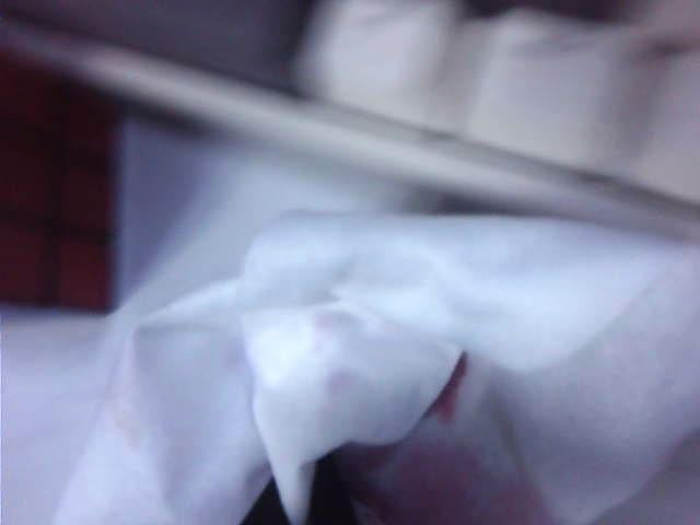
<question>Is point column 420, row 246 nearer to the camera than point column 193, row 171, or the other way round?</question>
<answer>Point column 420, row 246</answer>
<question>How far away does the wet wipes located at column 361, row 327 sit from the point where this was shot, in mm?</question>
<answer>About 105 mm</answer>
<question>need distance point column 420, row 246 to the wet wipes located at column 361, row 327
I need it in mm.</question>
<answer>About 21 mm</answer>
